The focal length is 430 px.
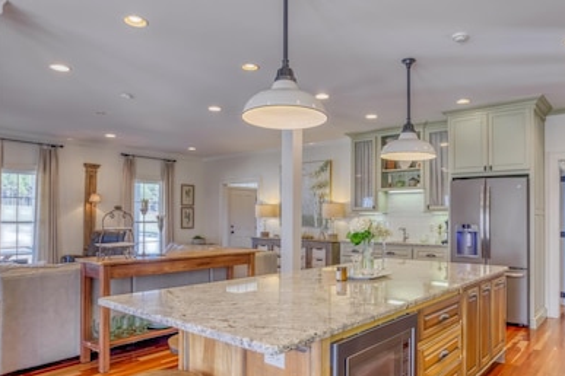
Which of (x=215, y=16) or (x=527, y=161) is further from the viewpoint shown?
(x=527, y=161)

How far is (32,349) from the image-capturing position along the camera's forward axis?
3.51 m

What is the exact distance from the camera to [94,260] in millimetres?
3911

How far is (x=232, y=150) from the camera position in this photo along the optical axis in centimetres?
884

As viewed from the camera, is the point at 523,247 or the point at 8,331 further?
the point at 523,247

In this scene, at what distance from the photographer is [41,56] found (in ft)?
12.2

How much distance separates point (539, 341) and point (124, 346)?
4.12 meters

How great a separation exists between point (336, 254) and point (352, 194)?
989 millimetres

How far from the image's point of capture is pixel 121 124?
6475 mm

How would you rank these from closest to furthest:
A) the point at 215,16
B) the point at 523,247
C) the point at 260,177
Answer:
the point at 215,16, the point at 523,247, the point at 260,177

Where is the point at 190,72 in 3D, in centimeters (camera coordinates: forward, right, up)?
(409, -85, 108)

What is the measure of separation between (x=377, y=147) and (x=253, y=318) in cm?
513

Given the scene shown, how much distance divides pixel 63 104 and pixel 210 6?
3338 millimetres

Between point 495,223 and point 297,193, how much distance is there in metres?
2.35

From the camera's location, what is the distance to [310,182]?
301 inches

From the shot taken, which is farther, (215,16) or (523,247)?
(523,247)

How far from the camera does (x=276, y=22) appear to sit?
299cm

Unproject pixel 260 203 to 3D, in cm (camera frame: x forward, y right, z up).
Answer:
(856, -42, -32)

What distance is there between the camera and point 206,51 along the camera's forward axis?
11.7 feet

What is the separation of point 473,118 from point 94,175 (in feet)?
21.5

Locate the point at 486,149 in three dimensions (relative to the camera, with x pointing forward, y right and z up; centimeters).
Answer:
(500, 243, 45)

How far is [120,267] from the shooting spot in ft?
12.2

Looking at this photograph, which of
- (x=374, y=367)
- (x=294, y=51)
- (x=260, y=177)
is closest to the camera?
(x=374, y=367)
